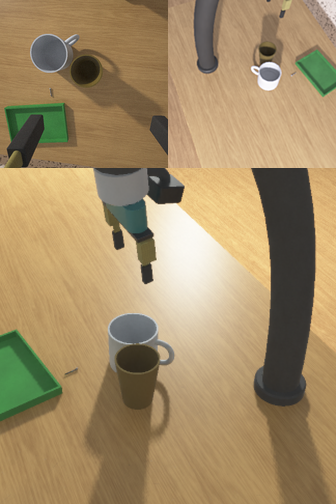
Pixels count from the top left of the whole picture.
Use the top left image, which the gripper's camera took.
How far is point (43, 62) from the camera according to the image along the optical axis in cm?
34.8

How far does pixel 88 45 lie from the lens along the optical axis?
355mm

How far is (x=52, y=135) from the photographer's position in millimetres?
417

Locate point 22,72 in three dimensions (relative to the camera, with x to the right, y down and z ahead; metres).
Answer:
(-0.187, -0.034, 0.387)

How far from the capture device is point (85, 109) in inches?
15.47

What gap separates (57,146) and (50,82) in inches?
8.53

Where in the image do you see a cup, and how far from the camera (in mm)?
(85,70), 365 mm

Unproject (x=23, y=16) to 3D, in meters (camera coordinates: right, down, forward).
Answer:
(-0.171, -0.191, 0.354)

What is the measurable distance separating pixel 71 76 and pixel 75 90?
0.108m

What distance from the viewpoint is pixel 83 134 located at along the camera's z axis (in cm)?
41.0

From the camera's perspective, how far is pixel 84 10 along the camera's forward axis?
33.8cm

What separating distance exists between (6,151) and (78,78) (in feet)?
1.249

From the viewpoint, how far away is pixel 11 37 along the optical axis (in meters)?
0.369

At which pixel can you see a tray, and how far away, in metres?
(50, 120), 0.407 metres

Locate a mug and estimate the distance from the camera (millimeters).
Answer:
(52, 52), 363 millimeters

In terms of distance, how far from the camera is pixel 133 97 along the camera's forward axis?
1.223 feet

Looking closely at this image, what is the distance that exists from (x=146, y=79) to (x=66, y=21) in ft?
0.916
